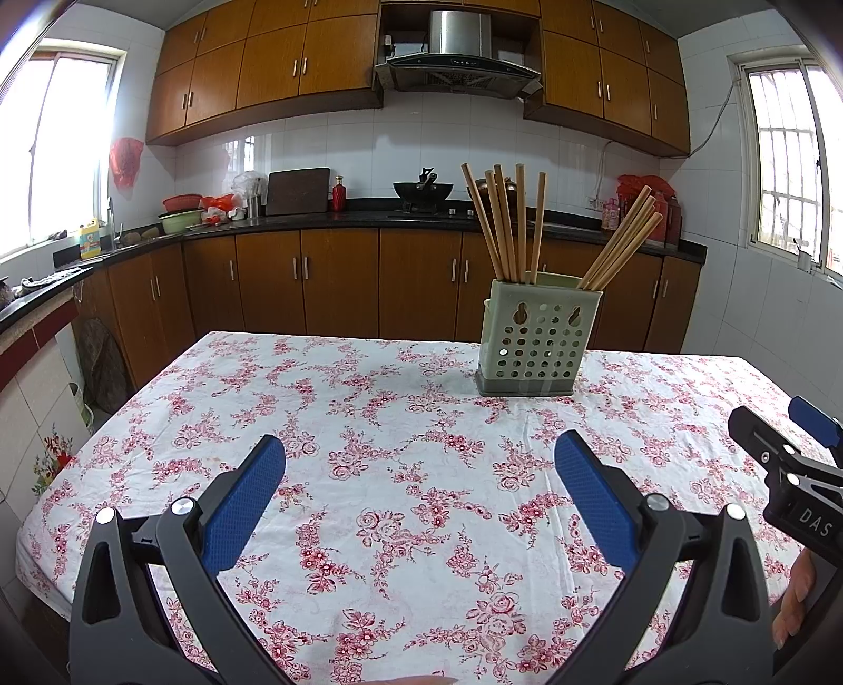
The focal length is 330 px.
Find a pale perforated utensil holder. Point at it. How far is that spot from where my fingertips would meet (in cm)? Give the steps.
Where the fingertips would meet: pixel (419, 427), depth ≈ 13.1 cm
Pale perforated utensil holder: pixel (537, 329), depth ≈ 35.2 cm
Forward = object depth − fingertip depth = 35.2 − 13.1 = 22.1 cm
Right of the fingertips ≈ 13.2 cm
Down from the fingertips ≈ -4.9 cm
Total distance = √(forward² + right² + down²) = √(22.1² + 13.2² + (-4.9)²) = 26.2 cm
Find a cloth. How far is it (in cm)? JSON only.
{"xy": [420, 538], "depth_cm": 20.6}
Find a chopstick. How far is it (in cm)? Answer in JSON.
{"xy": [475, 191], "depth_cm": 27.5}
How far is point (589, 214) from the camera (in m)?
1.853
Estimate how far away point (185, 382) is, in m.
0.352
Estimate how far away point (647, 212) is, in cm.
24.9
